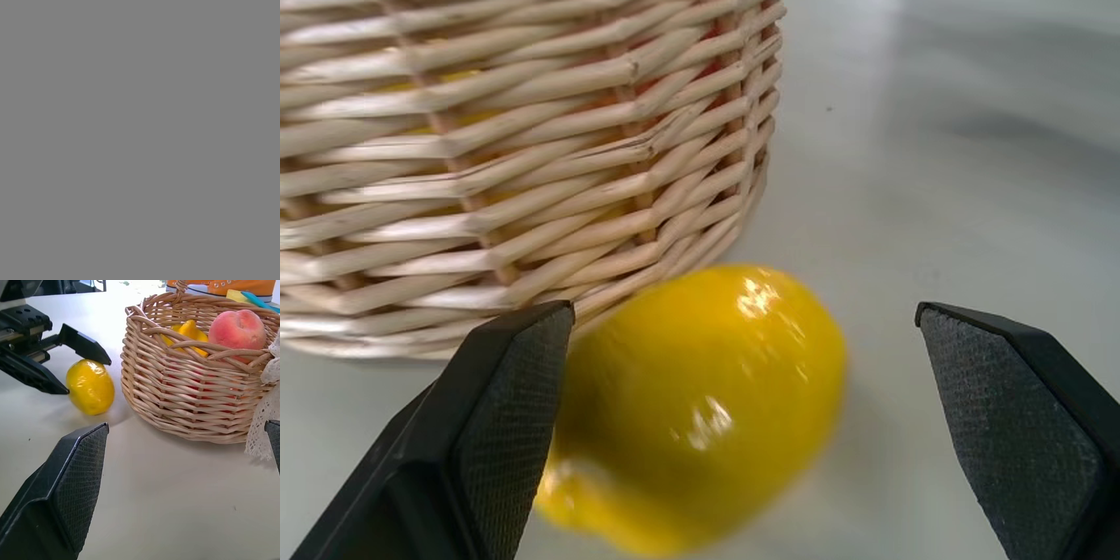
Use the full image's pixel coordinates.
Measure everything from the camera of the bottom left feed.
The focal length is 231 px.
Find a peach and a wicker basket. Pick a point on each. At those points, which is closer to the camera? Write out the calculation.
Peach: pixel (236, 329), depth ~ 25.7 cm
Wicker basket: pixel (199, 391), depth ~ 19.7 cm
Comparison: 19.7 < 25.7
Answer: wicker basket
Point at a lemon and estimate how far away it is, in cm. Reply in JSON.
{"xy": [90, 386], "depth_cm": 24.6}
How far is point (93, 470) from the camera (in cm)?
8.2
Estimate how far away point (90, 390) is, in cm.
24.5
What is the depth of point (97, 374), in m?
0.255
